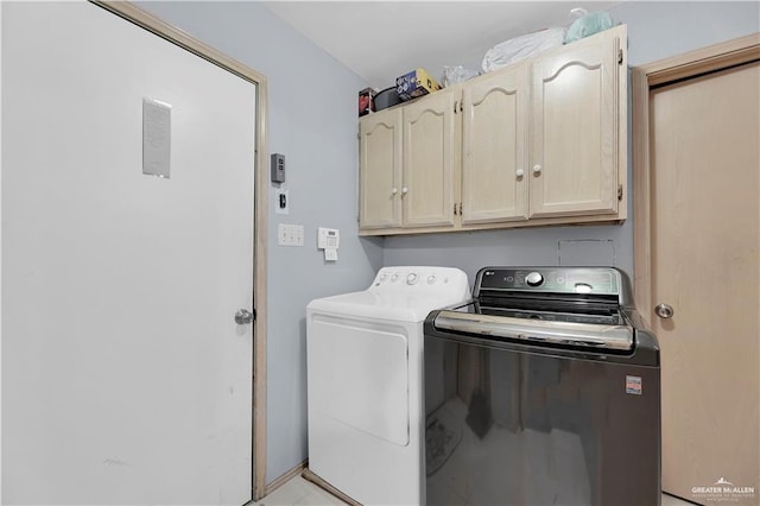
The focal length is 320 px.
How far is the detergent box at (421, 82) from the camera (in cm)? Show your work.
Endpoints: (398, 95), (437, 82)
Real span ≈ 24.4 cm
Apparent span = √((437 - 398)² + (95 - 82)²) = 41 px
Depth = focal length × real span / apparent span = 320 × 24.4 / 41 = 190.4 cm
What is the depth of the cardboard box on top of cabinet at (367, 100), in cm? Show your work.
Endpoints: (367, 87), (366, 115)
Real span ≈ 18.9 cm
Apparent span = √((367 - 366)² + (115 - 87)²) = 28 px
Depth = focal length × real span / apparent span = 320 × 18.9 / 28 = 216.0 cm
